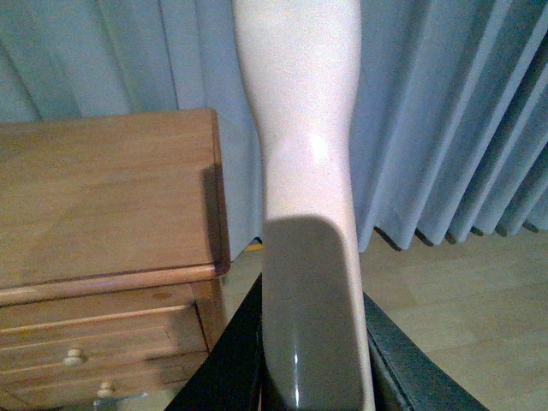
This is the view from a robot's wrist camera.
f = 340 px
### Compared with point x=92, y=310, is the brush @ x=304, y=129 farther from the camera? Write 1 for yes and 0 for no.
0

### Please report the distance between the lens and point x=306, y=280. No need to be exact.
0.07 m

### Distance of point x=51, y=70 from the lens? No need to be exact.
0.62 m

### need distance the brush @ x=304, y=129 to point x=128, y=39
No need to be exact.
0.67 m

### Figure out the depth difference between point x=414, y=122 and the closer point x=128, y=39
No need to be exact.
0.23 m

### How far off is point x=52, y=123 from whoever took this picture? No need to be exact.
0.63 m

